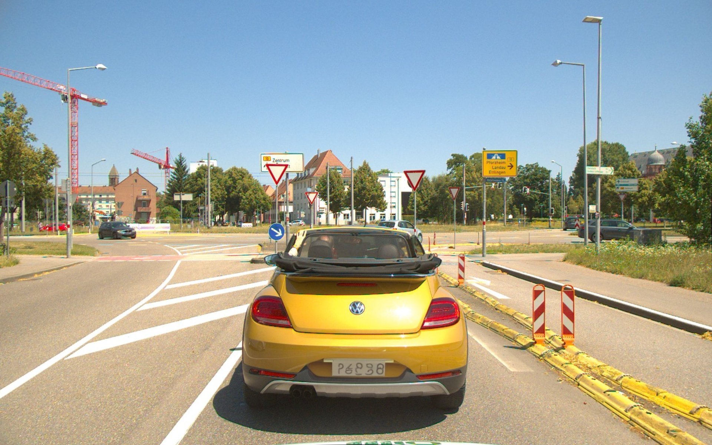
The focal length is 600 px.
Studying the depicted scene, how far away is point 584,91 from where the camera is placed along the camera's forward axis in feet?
108

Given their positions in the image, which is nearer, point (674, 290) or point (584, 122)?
point (674, 290)

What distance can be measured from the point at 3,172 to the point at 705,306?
36.9 m

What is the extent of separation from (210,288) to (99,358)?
22.8 ft

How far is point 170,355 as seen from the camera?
681 cm

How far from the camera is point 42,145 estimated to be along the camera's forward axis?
113ft

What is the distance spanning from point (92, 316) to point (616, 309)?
9.13m

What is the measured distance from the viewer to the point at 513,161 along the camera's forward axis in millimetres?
25745

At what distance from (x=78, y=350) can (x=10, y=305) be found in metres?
5.91

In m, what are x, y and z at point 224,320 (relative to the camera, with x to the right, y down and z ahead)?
(-2.07, 1.47, 9.05)

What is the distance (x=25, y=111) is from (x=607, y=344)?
37.7 metres

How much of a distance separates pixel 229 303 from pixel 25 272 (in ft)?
37.5

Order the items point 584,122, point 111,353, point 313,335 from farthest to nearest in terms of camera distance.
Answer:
point 584,122 → point 111,353 → point 313,335

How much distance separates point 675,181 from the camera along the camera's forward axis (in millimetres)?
24043

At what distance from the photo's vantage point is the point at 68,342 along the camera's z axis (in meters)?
7.85

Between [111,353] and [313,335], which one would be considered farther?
[111,353]

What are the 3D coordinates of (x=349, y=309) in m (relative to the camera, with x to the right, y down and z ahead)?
(-0.09, 0.62, 4.34)

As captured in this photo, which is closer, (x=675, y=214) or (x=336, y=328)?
(x=336, y=328)

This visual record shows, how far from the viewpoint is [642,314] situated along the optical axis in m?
10.2

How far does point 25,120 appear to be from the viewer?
3649 cm

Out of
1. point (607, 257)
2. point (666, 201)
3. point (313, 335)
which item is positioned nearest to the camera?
point (313, 335)

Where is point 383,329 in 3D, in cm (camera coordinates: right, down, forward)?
(15, 75, 427)

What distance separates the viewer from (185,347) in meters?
7.25
